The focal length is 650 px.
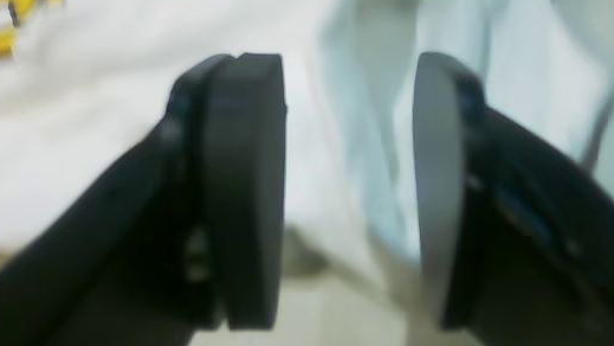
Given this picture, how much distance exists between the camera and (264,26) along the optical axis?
266 millimetres

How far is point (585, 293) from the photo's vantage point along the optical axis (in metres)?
0.07

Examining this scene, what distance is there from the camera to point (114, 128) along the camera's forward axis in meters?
0.31

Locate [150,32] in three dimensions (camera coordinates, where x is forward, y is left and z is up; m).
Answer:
(0.293, 0.068, 0.062)

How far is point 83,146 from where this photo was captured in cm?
32.0

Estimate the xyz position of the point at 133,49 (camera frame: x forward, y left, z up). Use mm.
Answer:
(297, 76, 56)

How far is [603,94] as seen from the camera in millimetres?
194

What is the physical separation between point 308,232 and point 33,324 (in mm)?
165

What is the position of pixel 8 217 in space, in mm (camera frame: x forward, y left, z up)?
(340, 145, -21)

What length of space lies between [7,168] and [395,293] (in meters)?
0.23

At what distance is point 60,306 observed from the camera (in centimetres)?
6.9

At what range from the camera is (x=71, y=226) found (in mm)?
82

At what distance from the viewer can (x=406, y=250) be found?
21.2cm

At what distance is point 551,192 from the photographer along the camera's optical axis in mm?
78
